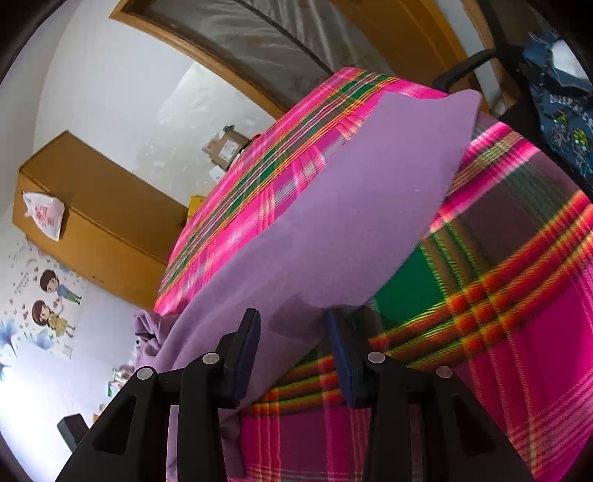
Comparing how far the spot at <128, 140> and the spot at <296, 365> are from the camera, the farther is the spot at <128, 140>.
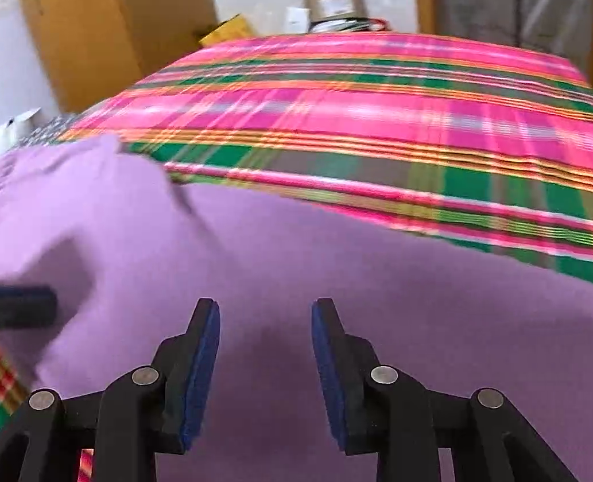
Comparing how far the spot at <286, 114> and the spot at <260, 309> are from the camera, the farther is the spot at <286, 114>.
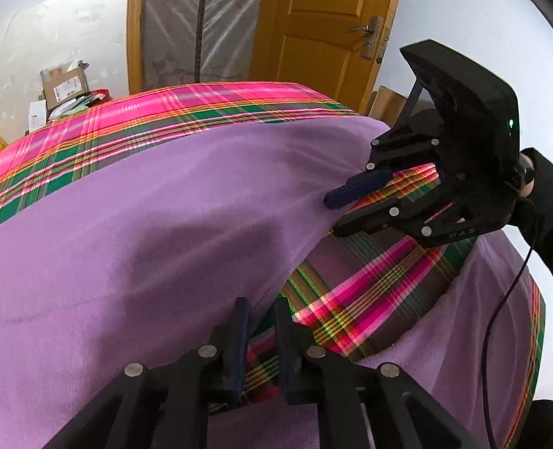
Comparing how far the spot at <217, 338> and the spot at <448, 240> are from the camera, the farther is the spot at <448, 240>.
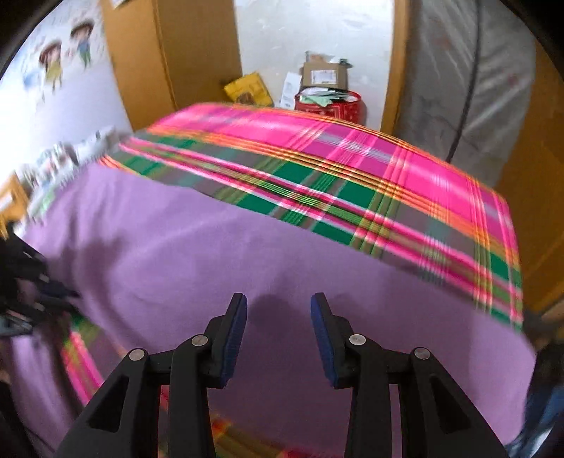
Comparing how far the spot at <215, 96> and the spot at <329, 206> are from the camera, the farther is the spot at <215, 96>.
